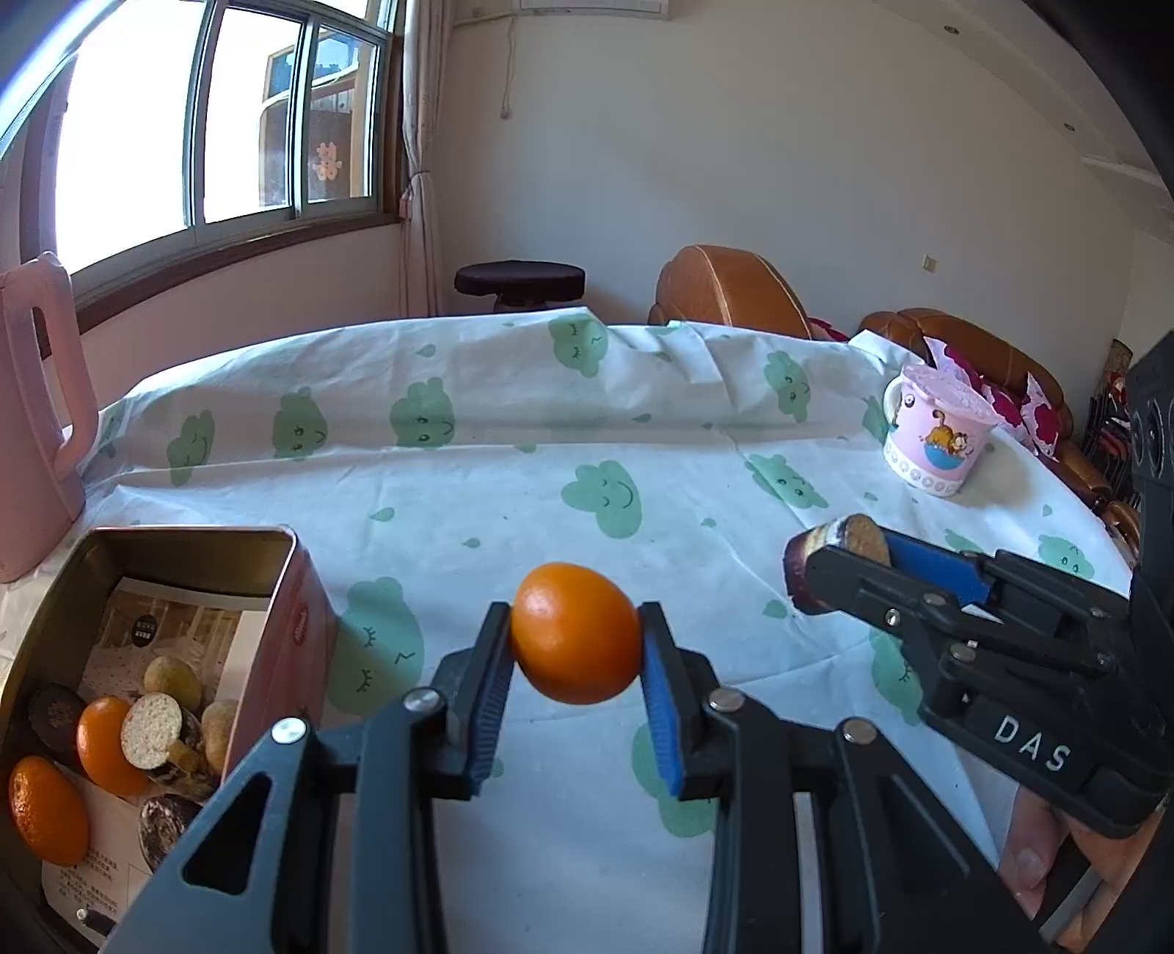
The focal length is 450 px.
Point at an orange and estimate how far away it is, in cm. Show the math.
Pixel: (577, 627)
Edge pixels: (512, 633), (640, 633)
Apparent size = 640 − 512 = 128 px
Physical size ≈ 3.1 cm
Depth = focal length × physical size / apparent size = 450 × 3.1 / 128 = 10.9 cm
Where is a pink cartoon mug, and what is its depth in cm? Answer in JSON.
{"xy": [939, 419], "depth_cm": 25.7}
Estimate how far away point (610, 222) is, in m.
1.98
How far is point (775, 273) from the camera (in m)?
1.17
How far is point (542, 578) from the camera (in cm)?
11.3
